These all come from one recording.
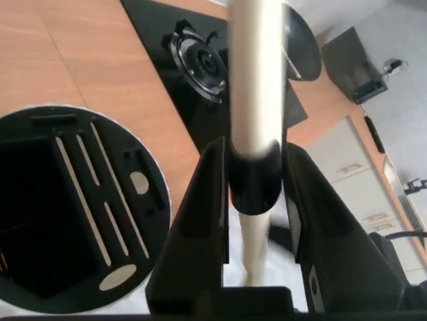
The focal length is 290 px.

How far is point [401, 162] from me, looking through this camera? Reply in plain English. 191.4 cm, roughly.
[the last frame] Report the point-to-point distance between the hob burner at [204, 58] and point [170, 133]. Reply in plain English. 25.3 cm or so.
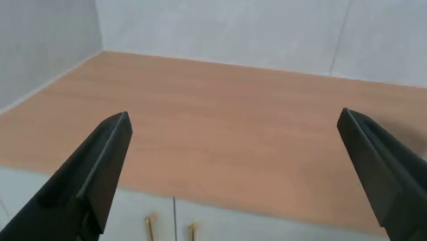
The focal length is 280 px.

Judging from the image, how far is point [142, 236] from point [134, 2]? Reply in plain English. Roughly 70.4 cm.
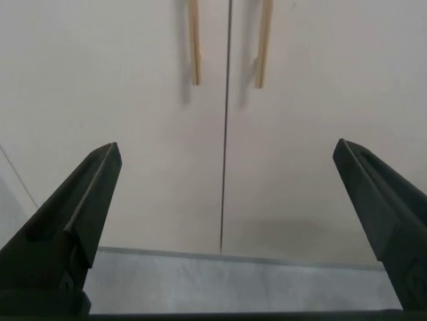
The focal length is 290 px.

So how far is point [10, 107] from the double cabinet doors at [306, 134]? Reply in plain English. It's about 45.2 cm.
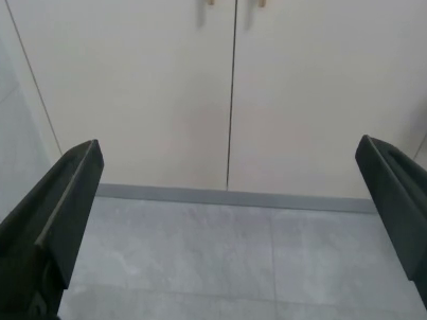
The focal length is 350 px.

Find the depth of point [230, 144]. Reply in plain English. 79.1 cm, roughly.
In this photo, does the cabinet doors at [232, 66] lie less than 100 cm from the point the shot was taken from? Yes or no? yes
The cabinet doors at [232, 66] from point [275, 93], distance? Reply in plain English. ~10.5 cm
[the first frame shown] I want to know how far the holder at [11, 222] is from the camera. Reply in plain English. Estimated at 16.5 cm.
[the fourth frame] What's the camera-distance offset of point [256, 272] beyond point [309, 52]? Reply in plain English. Close to 22.1 cm.
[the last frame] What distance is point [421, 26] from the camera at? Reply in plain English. Depth: 58.4 cm.
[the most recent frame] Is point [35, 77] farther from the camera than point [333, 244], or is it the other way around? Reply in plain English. point [333, 244]
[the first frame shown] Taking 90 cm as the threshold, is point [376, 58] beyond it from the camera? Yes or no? yes
